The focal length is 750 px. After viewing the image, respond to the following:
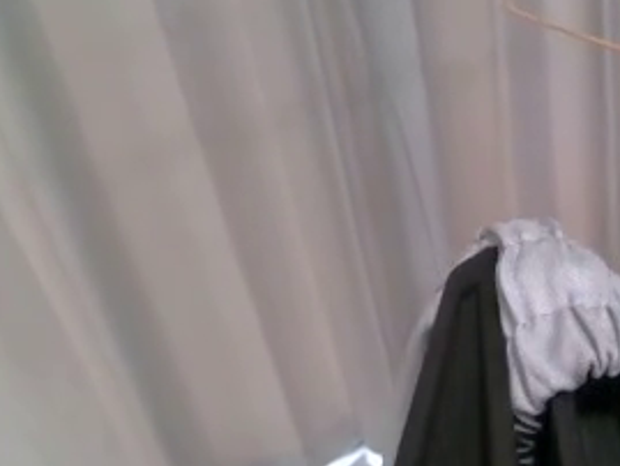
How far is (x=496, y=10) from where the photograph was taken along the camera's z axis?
131.8 cm

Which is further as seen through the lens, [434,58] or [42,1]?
[434,58]

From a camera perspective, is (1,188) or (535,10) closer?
(1,188)

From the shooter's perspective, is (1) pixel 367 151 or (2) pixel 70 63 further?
(1) pixel 367 151

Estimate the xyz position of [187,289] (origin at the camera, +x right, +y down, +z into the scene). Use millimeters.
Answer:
(-194, 96, 1297)

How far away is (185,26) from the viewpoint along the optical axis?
1.16m

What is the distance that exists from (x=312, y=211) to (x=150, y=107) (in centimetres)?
30.8

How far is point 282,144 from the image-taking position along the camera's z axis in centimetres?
126.8

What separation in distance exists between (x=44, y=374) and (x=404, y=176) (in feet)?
2.19

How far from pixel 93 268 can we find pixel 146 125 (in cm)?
22.9

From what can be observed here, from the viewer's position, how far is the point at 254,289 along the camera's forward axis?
1.33 meters

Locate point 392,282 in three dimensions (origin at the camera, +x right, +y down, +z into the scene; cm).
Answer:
(16.0, 9.3, 139.5)

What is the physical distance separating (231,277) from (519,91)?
0.63m

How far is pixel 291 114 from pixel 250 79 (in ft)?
0.28

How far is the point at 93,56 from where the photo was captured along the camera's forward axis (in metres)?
1.14

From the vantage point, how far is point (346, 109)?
4.157 feet

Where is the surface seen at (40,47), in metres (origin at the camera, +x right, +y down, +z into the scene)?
(-0.350, -0.245, 1.106)

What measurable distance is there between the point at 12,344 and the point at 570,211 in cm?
106.1

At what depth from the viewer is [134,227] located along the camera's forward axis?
123.6cm

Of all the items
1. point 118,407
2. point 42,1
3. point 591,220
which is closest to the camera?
point 42,1

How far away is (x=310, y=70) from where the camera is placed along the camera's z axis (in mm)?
1224

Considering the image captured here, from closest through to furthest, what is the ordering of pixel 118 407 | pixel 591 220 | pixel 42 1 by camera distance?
pixel 42 1 → pixel 118 407 → pixel 591 220

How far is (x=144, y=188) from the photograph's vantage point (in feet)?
4.00
